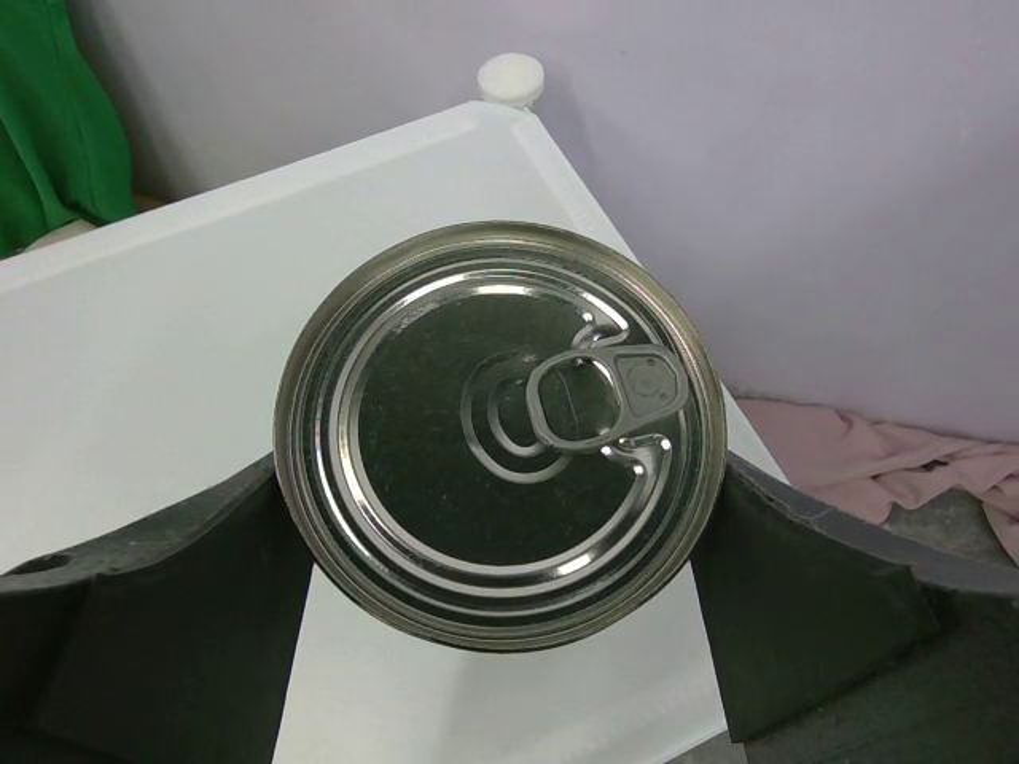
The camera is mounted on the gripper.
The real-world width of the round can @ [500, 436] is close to 8.3 cm.
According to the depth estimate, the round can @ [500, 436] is 12.1 cm from the camera.
